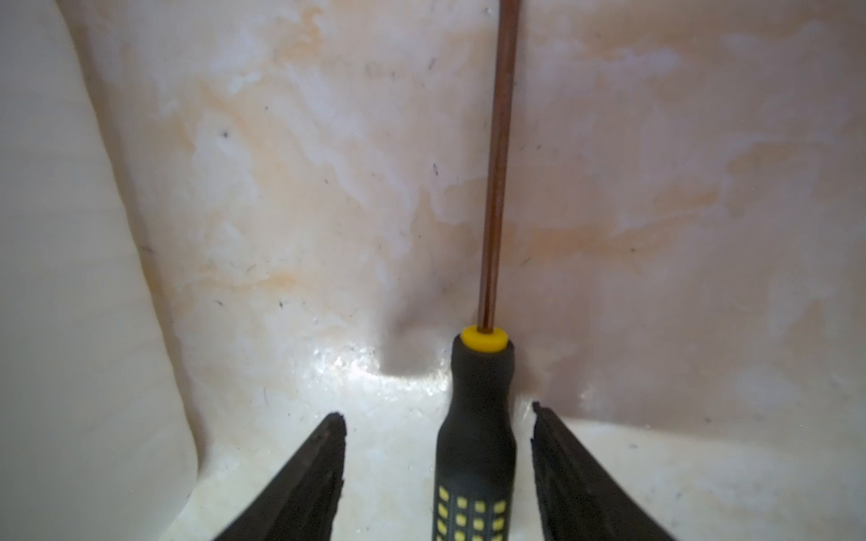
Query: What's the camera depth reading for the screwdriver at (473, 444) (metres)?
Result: Roughly 0.084 m from the viewpoint.
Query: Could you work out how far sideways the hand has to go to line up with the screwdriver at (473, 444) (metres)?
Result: 0.007 m right, approximately.
